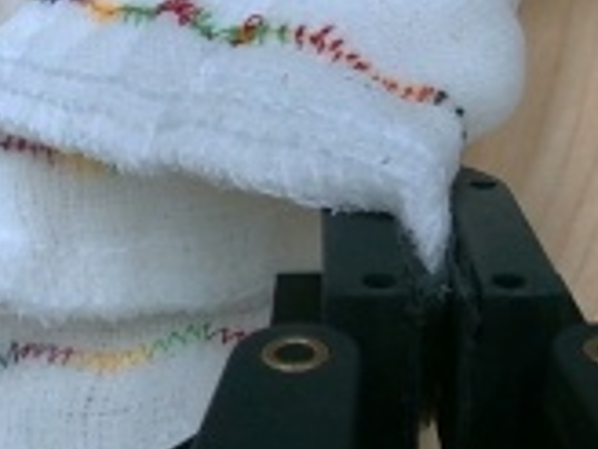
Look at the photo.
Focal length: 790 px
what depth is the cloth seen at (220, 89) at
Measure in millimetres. 111
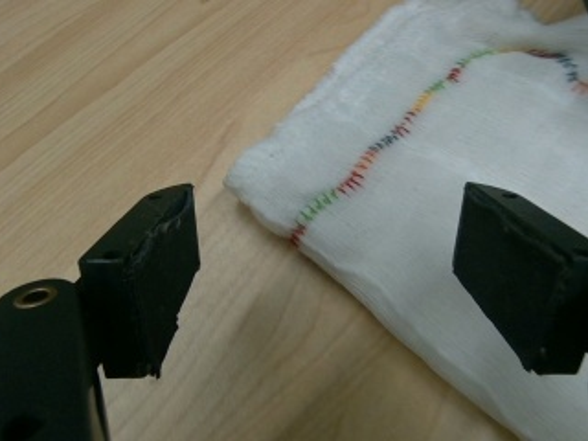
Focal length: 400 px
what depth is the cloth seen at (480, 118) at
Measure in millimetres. 148
